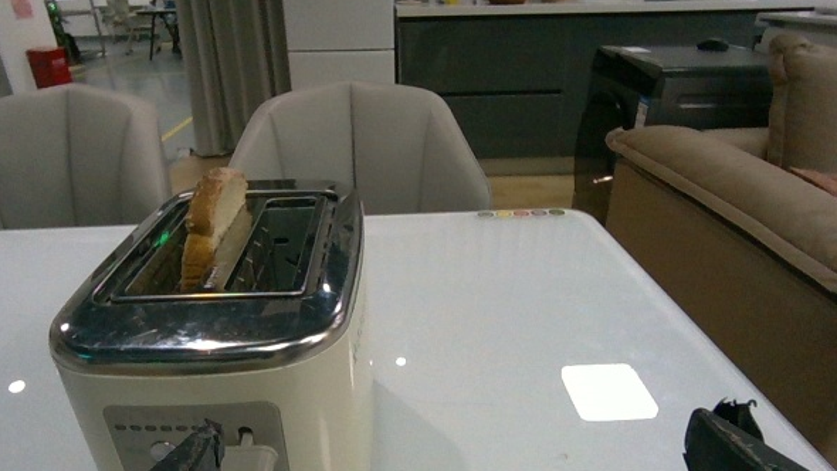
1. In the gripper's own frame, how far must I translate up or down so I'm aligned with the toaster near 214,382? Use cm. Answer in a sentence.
Move 9 cm down.
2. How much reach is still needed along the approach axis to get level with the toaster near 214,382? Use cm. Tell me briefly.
13 cm ahead.
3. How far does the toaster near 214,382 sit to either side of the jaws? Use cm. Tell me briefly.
Estimate: 9 cm left.
